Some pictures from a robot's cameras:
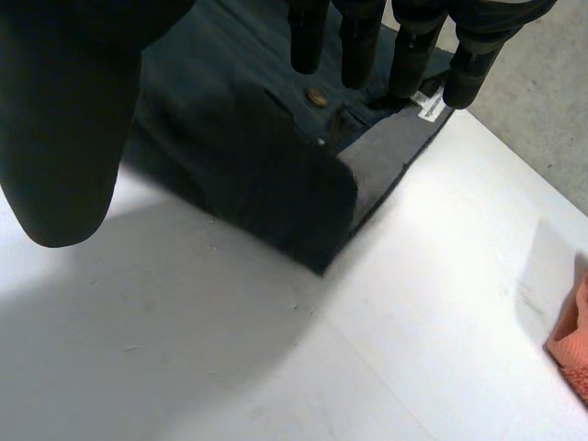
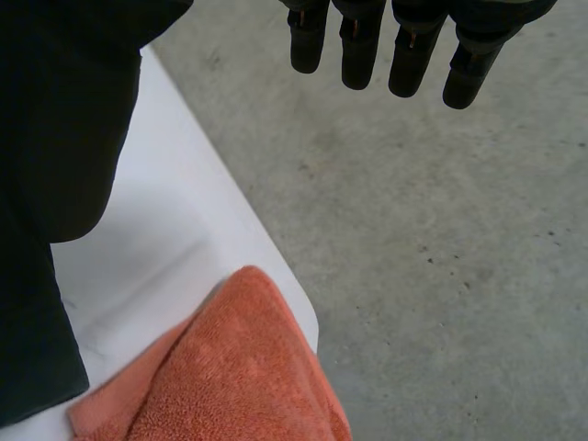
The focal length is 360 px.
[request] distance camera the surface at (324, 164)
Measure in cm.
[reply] It's 55.7 cm away.
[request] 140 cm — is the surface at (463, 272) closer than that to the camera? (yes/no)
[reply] yes
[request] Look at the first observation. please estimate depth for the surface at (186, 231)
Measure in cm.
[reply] About 14.5 cm.
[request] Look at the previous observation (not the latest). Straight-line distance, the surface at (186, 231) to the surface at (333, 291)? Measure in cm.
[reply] approx 7.0 cm
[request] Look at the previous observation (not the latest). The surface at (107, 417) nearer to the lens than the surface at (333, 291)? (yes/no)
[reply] yes
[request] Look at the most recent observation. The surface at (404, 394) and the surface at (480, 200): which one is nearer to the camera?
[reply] the surface at (480, 200)
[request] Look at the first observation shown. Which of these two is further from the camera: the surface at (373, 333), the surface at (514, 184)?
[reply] The surface at (514, 184) sits farther back.
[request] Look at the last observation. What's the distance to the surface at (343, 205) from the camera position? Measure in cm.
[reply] I'd estimate 57.3 cm.
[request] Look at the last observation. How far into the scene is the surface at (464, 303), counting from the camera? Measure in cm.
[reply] About 59.5 cm.
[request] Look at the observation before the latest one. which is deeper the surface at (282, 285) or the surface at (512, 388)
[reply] the surface at (512, 388)
